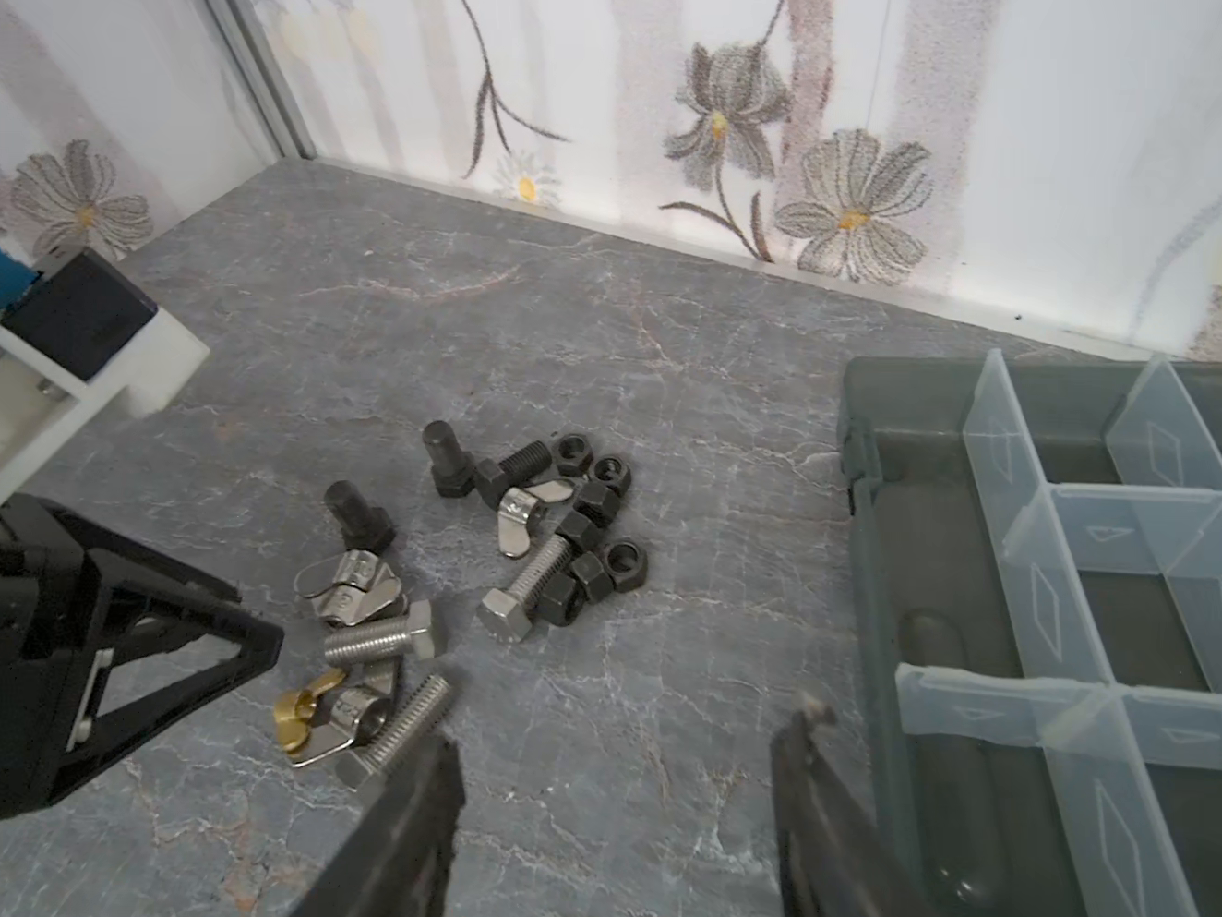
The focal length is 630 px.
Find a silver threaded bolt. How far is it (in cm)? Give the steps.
Pixel: (501, 610)
Opposite edges: (492, 635), (558, 536)
Apparent span = √((558 - 492)² + (635 - 536)²) = 119 px
True span ≈ 5.2 cm
Depth = focal length · true span / apparent span = 630 · 5.2 / 119 = 27.5 cm
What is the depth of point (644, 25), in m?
0.425
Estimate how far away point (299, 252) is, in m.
0.539
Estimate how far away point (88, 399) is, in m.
0.187
